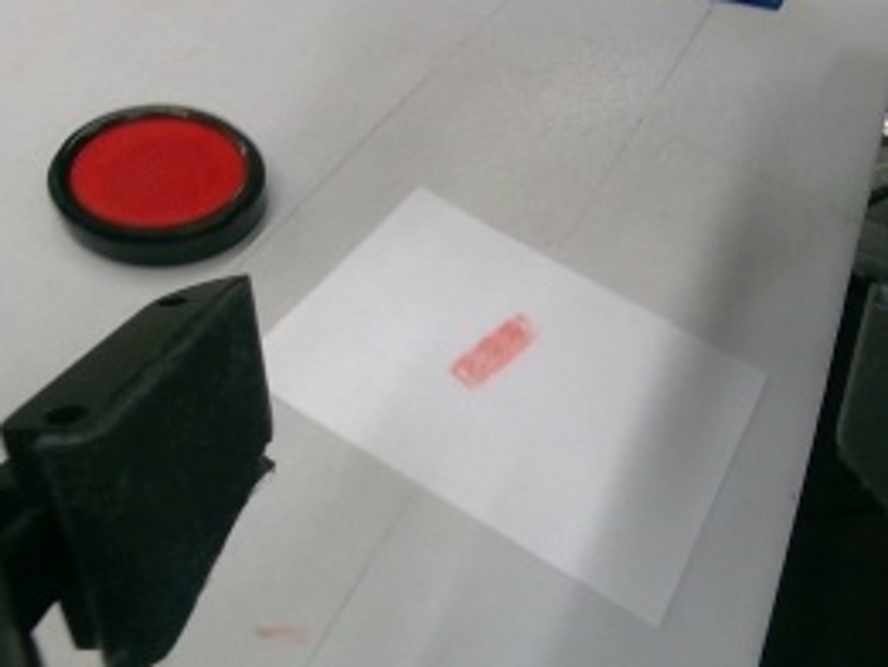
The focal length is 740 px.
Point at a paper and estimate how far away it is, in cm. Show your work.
Location: (549, 406)
Endpoints: (325, 280), (709, 500)
Span in pixels = sqrt((709 - 325)**2 + (500 - 280)**2) = 443 px
True span ~ 14.6 cm
Distance = focal length * true span / span in pixels = 740 * 14.6 / 443 = 24.4 cm
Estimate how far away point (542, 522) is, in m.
0.216
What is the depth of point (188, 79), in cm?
29.7
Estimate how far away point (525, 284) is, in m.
0.266
